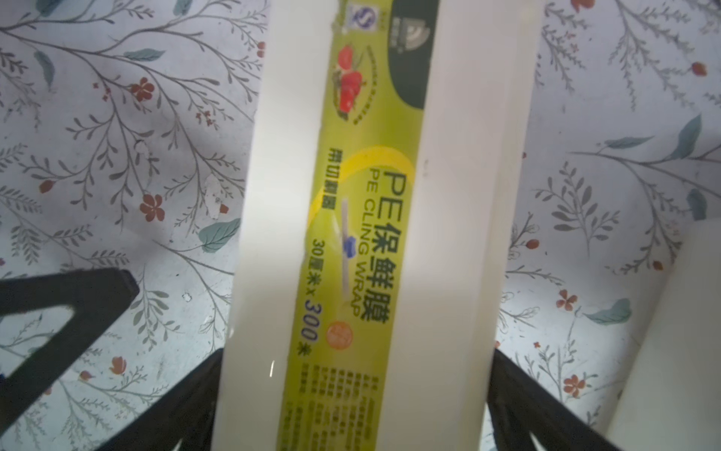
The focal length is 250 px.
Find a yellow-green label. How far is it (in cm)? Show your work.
Position in the image: (379, 66)
Opposite edges: (308, 218), (406, 232)
Apparent size = √((406 − 308)² + (232 − 218)²) = 99 px
Real size ≈ 3.1 cm
Depth = focal length × real size ÷ apparent size = 250 × 3.1 ÷ 99 = 7.8 cm
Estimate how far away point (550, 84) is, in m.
0.16
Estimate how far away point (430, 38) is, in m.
0.07
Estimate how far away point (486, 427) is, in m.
0.16
